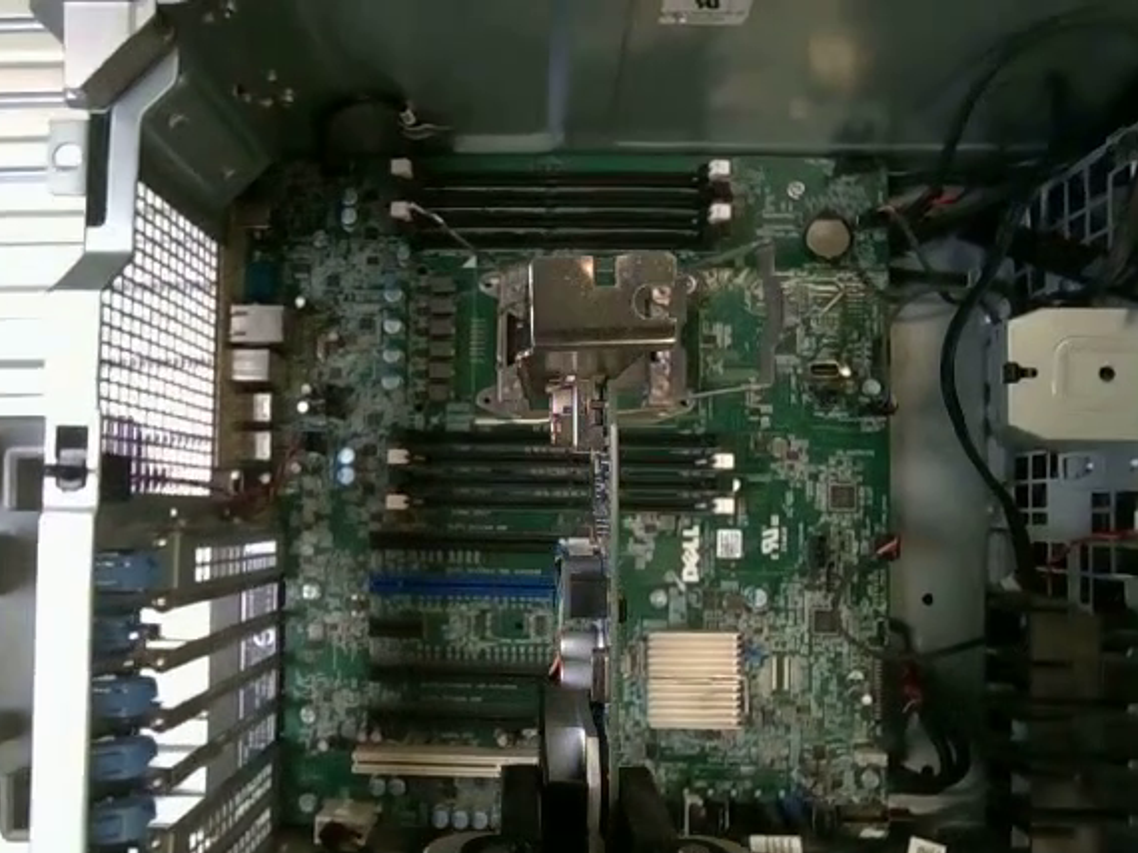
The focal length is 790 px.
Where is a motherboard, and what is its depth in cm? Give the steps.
Position in the image: (502, 330)
Edges: (282, 498), (887, 486)
Span in pixels = sqrt((887 - 282)**2 + (498 - 486)**2) = 605 px
Physical span ~ 28.7 cm
Depth = focal length * physical span / span in pixels = 790 * 28.7 / 605 = 37.5 cm
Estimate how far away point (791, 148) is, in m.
0.367
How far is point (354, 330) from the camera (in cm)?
37.8
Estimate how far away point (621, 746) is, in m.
0.366
